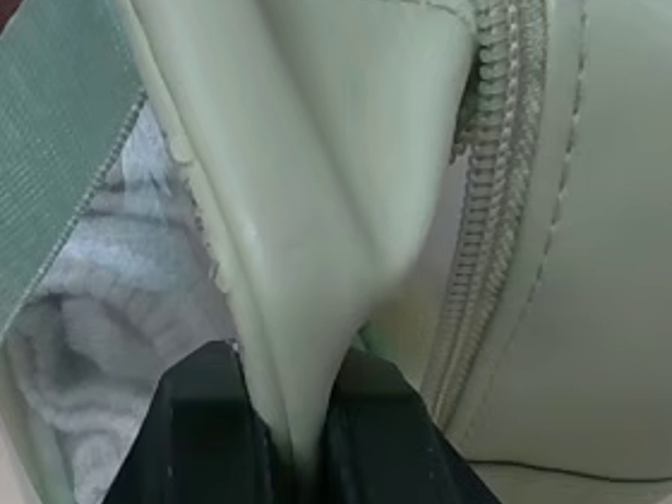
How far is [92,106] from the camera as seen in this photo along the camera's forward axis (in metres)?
0.100

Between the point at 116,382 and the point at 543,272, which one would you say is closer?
the point at 543,272

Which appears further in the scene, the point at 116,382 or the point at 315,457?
the point at 116,382

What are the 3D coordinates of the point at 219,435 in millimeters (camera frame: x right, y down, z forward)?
(-9, 14, 72)

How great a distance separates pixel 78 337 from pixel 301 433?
0.399 ft

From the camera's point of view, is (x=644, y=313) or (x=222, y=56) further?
(x=644, y=313)

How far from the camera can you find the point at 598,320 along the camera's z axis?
0.104 metres

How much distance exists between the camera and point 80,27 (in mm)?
95

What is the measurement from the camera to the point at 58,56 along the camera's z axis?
0.324ft

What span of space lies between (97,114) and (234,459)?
47 mm

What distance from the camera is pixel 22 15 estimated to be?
0.328 ft

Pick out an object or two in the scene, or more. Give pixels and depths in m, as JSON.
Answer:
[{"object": "zipper", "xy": [476, 157], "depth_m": 0.089}]

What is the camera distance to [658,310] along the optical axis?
0.107 m

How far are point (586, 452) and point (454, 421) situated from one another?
24 mm

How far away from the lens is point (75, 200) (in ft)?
0.364

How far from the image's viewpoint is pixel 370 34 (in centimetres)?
8.9

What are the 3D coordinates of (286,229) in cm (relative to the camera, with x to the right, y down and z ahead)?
(-0.4, -0.2, 7.4)

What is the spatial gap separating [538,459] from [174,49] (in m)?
0.070
